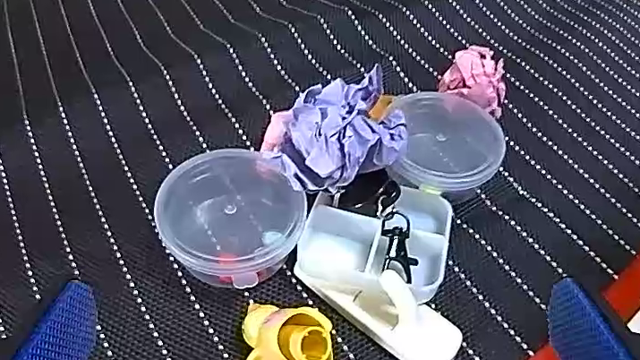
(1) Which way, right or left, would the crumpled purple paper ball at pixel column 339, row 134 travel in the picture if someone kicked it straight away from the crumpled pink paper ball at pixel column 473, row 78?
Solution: Left.
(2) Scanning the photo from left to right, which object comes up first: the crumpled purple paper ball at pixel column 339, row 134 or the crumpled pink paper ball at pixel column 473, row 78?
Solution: The crumpled purple paper ball.
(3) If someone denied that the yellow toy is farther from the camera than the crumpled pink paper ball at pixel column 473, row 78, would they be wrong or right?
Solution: Right.
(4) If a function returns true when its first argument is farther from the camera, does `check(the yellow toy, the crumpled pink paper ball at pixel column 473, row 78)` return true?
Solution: No.
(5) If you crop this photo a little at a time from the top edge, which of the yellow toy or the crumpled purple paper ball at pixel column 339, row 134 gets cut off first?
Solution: The crumpled purple paper ball.
